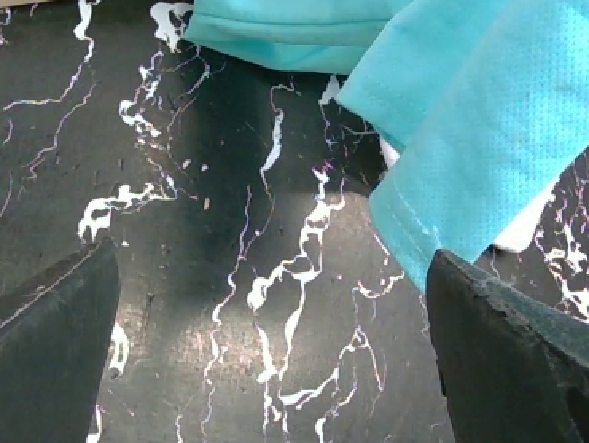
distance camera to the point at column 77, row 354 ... 12.0 cm
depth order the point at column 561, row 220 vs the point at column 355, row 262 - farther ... the point at column 561, row 220
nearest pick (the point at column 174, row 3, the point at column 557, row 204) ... the point at column 174, row 3
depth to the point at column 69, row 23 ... 38.6 cm
